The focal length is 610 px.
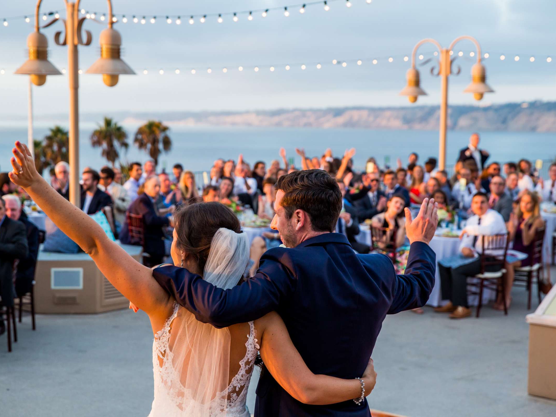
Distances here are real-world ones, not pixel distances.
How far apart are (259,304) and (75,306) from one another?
518cm

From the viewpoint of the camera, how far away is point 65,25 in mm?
6073

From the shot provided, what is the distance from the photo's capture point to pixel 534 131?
244 feet

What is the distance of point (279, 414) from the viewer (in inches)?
70.8

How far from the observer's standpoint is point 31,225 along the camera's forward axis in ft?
18.0

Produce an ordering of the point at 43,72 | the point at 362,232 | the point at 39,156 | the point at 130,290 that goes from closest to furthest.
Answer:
the point at 130,290 < the point at 43,72 < the point at 362,232 < the point at 39,156

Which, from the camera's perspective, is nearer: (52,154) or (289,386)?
(289,386)

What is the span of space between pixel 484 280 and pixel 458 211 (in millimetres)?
2347

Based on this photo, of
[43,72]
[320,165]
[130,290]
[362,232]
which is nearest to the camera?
[130,290]

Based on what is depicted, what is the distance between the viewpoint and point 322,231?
1.72 m

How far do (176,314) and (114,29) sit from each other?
4630mm

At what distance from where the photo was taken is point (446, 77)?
10.3m

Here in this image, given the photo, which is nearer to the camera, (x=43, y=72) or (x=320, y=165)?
(x=43, y=72)

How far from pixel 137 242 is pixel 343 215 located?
2.55 meters

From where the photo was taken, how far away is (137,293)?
1650mm

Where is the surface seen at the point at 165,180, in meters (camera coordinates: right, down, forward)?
(-1.66, -0.42, 9.01)

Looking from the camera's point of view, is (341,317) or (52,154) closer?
(341,317)

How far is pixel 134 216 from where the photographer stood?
7216 mm

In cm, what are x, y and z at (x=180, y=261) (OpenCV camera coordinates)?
(-30, 16, 185)

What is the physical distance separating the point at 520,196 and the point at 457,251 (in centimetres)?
183

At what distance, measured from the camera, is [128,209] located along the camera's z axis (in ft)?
24.1

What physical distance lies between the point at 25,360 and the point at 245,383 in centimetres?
360

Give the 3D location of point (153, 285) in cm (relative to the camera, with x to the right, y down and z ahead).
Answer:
(-34, 21, 167)
